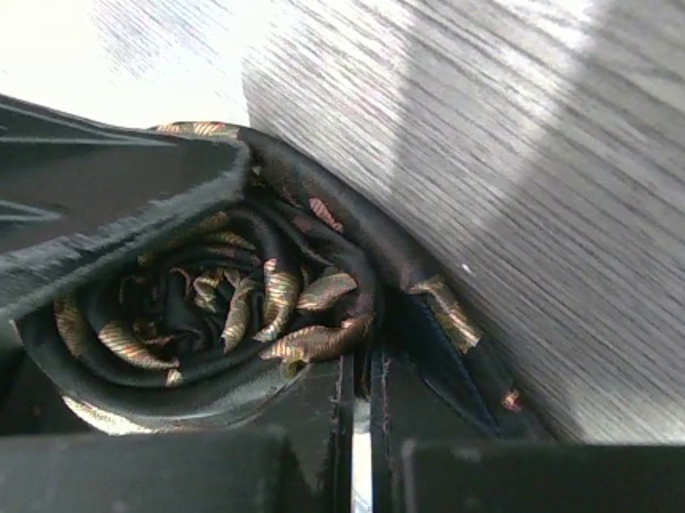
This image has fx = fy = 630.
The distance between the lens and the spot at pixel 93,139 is 132 mm.
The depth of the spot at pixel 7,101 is 130 mm.
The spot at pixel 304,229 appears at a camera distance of 129 mm.
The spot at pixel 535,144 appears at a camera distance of 78 mm.
